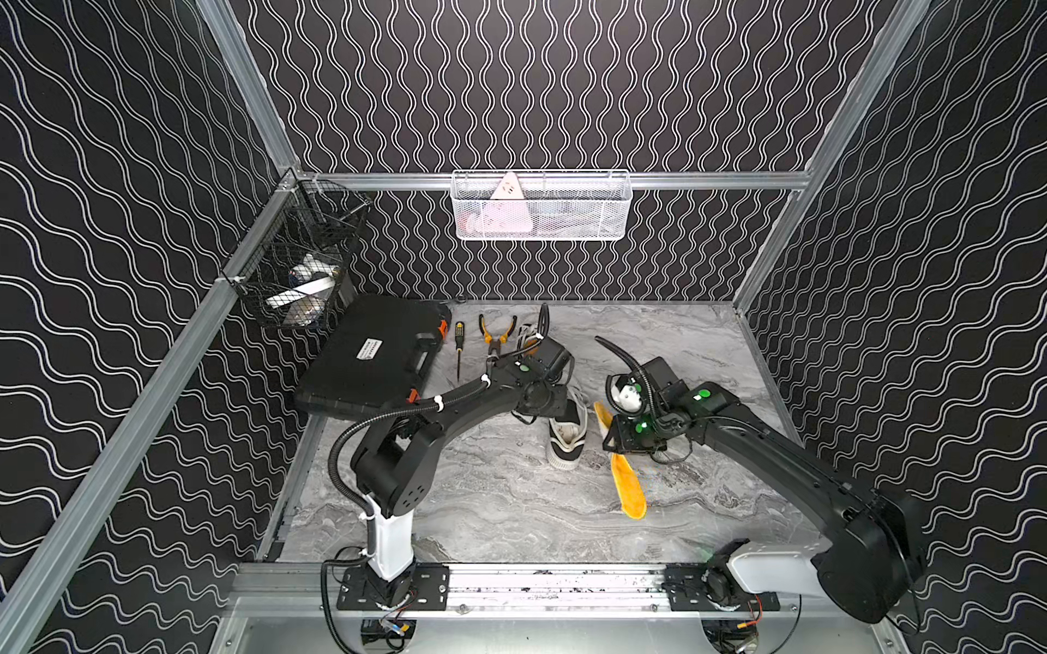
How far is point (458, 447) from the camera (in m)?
0.940
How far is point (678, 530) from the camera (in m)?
0.832
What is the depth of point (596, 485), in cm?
88.3
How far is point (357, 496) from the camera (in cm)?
51.0
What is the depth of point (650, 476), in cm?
90.0
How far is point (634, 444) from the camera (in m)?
0.709
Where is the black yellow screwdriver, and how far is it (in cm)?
(459, 326), 113.5 cm
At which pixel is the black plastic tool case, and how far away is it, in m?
(372, 362), 1.020 m
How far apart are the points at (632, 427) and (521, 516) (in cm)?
32.0
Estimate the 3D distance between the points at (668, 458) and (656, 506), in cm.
11.2
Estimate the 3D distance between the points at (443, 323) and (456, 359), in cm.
10.4
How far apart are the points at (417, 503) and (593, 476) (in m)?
0.480
